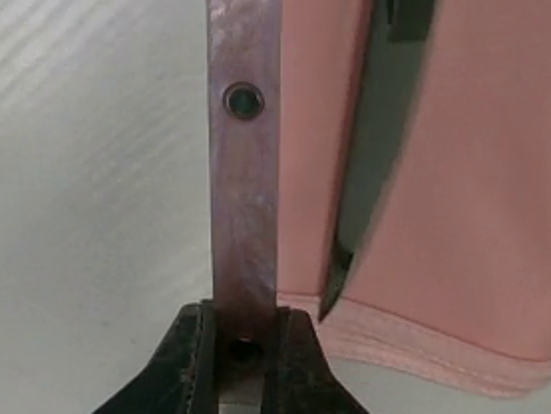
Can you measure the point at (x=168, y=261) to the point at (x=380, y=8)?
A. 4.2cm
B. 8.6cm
B. 8.6cm

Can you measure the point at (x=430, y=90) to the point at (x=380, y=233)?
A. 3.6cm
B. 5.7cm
A. 3.6cm

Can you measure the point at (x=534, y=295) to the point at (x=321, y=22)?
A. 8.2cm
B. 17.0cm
A. 8.2cm

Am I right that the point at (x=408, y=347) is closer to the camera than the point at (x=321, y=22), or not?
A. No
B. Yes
A. No

